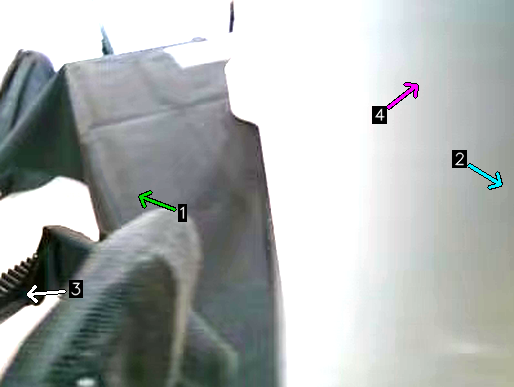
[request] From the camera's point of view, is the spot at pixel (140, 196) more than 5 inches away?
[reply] Yes.
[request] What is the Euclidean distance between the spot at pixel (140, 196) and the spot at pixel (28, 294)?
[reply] Roughly 5.8 inches.
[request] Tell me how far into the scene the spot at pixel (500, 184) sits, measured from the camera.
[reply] Roughly 3.5 inches.
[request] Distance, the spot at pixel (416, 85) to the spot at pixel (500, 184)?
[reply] Roughly 0.9 inches.
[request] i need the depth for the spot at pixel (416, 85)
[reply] Roughly 3.6 inches.
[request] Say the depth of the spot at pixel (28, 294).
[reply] Roughly 7.3 inches.
